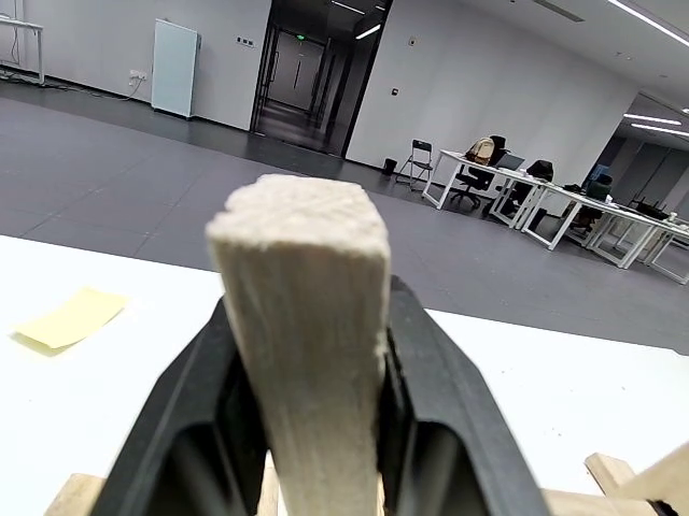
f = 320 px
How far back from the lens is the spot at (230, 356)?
61 mm.
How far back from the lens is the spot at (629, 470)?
328 mm.
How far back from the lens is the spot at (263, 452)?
71 mm.
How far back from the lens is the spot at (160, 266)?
396 mm.
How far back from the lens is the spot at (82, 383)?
249 mm.
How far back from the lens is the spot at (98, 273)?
353 mm.
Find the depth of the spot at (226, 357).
60 mm.
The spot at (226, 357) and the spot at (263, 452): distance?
26 mm.
